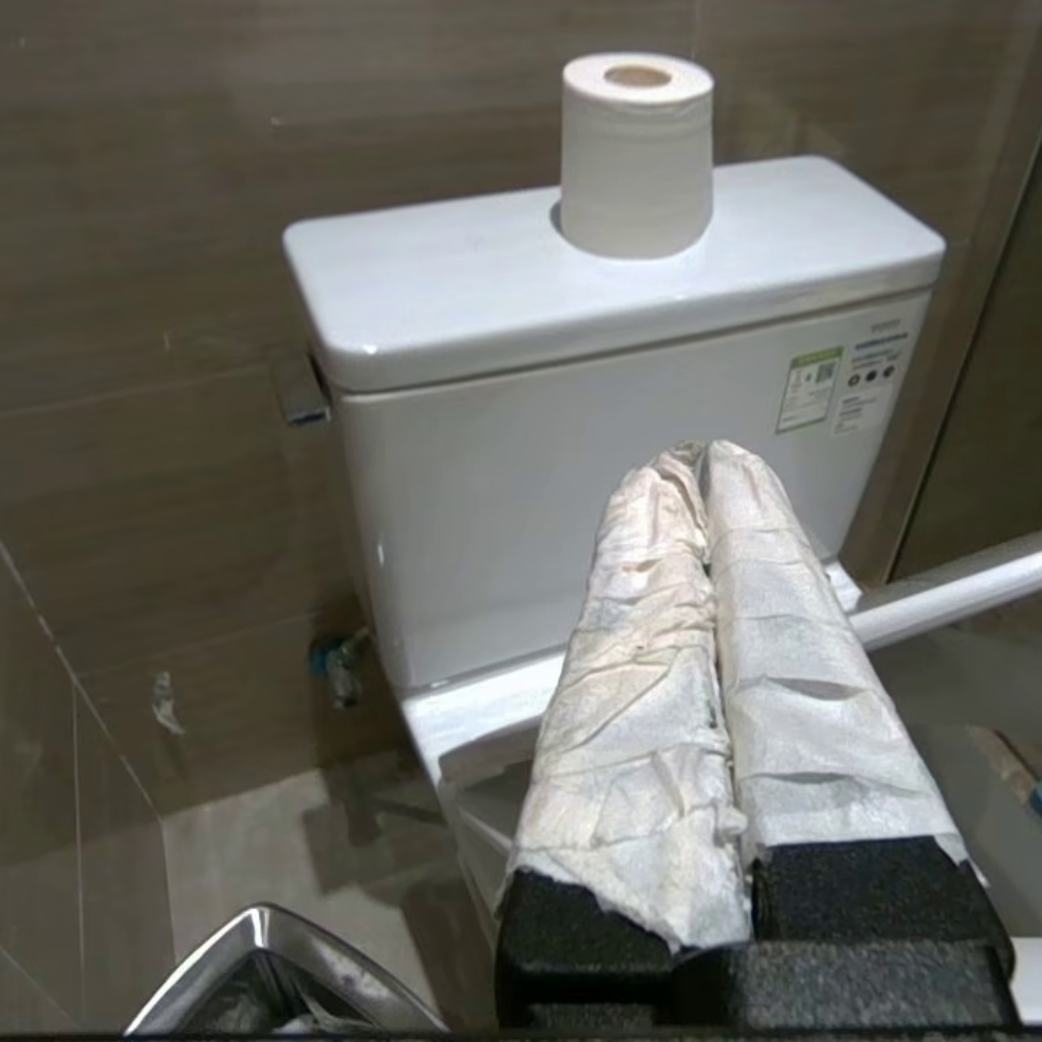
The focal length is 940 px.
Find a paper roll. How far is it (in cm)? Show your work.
Position in the image: (637, 151)
Opposite edges: (561, 153), (712, 157)
Apparent span = √((712 − 561)² + (157 − 153)²) = 151 px
Actual span ≈ 9.2 cm
Depth = focal length × actual span / apparent span = 940 × 9.2 / 151 = 57.3 cm
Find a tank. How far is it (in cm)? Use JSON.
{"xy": [546, 463], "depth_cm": 60.7}
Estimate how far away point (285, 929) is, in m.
0.72
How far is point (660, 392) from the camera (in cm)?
60.4
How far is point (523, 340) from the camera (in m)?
0.54
